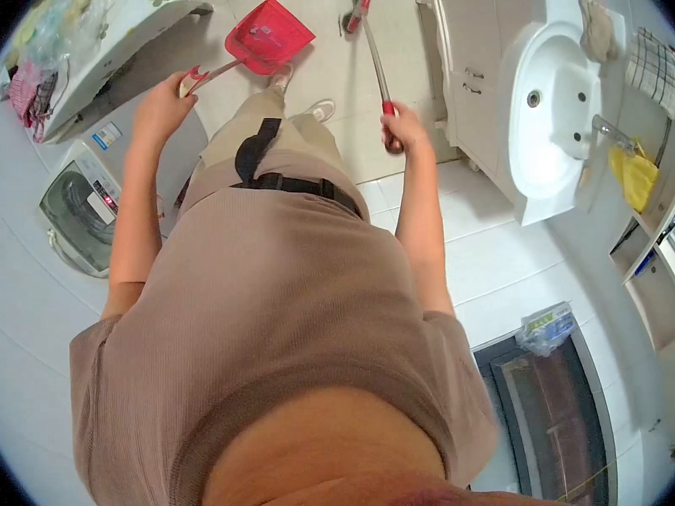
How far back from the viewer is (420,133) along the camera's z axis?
15.49 inches

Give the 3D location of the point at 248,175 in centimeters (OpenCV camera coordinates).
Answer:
(-10.6, -9.2, 28.6)

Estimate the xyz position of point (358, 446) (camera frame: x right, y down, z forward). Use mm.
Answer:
(12, 113, 120)

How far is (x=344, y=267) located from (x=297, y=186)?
0.427 ft

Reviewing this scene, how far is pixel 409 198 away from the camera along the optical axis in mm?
408

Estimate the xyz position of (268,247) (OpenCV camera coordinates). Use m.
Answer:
(-0.051, -0.004, 0.186)

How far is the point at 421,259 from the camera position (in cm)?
37.5

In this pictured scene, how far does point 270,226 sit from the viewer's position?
0.198 meters

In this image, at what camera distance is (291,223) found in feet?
0.679

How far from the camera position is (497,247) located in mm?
978

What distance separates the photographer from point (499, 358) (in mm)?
780

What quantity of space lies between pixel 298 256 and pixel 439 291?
0.826ft

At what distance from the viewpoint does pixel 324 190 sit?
11.41 inches

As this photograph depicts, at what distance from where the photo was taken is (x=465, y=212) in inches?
45.36

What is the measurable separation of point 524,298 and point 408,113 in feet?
3.312
